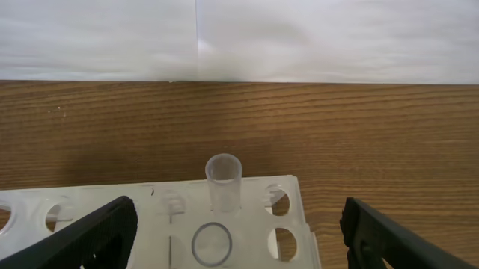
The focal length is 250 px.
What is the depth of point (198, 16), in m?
0.221
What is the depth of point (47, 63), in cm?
25.4
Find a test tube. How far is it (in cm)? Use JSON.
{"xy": [223, 168], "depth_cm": 15.7}
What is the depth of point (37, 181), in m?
0.225
